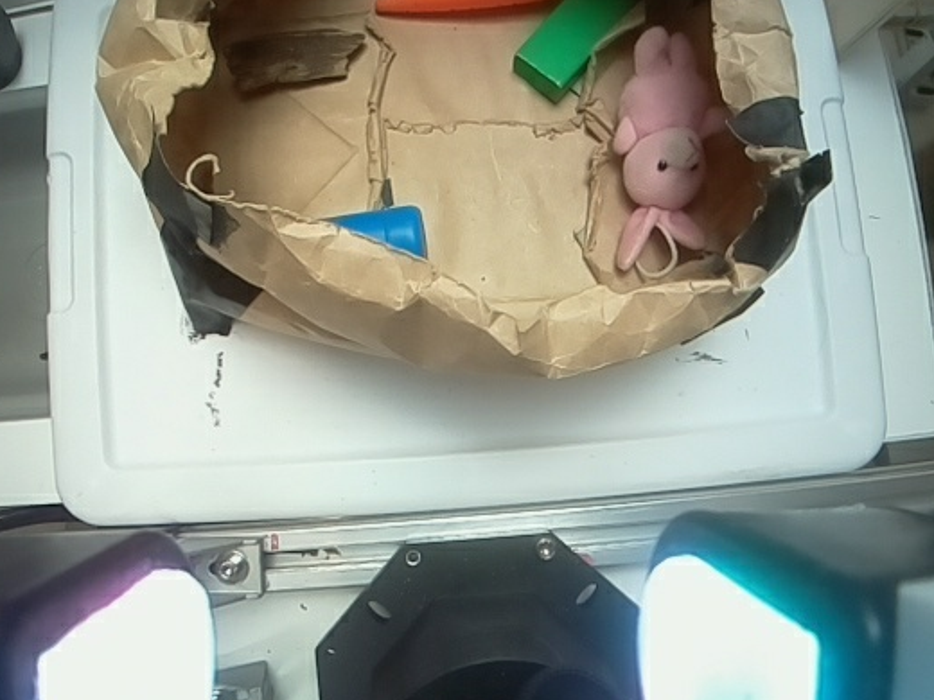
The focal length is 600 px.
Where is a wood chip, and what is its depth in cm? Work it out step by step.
Pixel: (291, 60)
Edge pixels: (230, 68), (362, 49)
Apparent span = √((362 - 230)² + (68 - 49)²) = 133 px
Actual span ≈ 6.5 cm
Depth = focal length × actual span / apparent span = 600 × 6.5 / 133 = 29.3 cm
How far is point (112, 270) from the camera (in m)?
0.282
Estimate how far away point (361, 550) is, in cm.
27.7
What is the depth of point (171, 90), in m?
0.188
